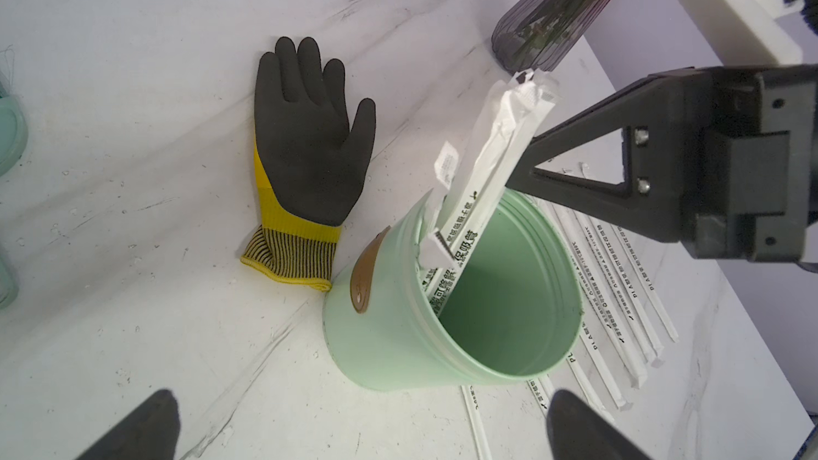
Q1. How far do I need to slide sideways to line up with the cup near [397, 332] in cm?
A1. Right 1.6 cm

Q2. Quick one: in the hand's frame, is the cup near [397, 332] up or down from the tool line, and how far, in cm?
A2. Down 6.2 cm

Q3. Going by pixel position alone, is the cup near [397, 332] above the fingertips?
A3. Yes

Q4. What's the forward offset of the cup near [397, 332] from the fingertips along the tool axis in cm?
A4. 8.7 cm

